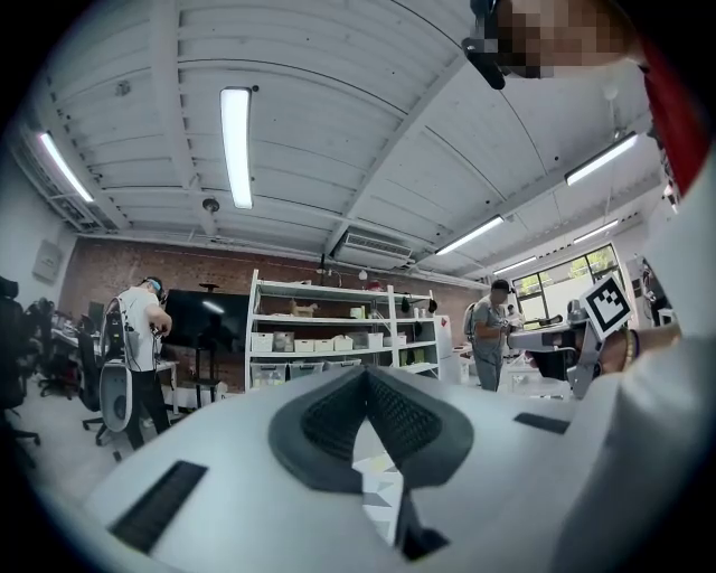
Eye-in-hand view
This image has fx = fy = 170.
Q: Looking at this photo, is the point at <333, 344> or the point at <378, 170> farther from where the picture was taken?
Options: the point at <378, 170> | the point at <333, 344>
A: the point at <333, 344>
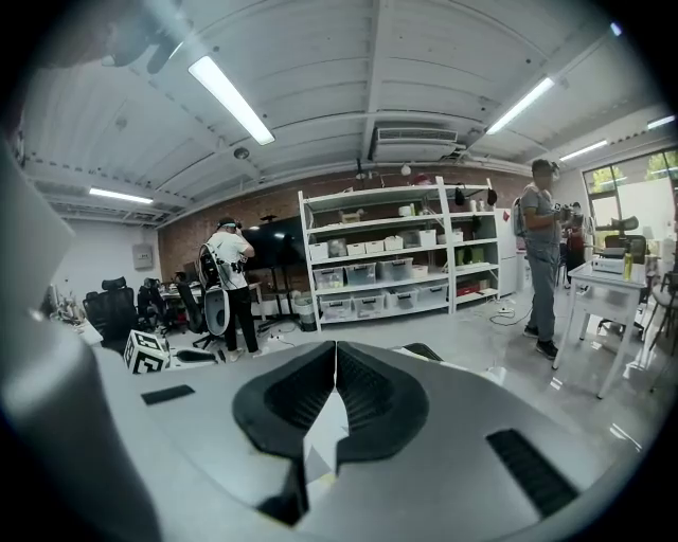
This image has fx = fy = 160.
Q: Looking at this photo, is the point at <389, 146> or the point at <440, 345> farther from where the picture was taken?
Options: the point at <440, 345> | the point at <389, 146>
A: the point at <389, 146>
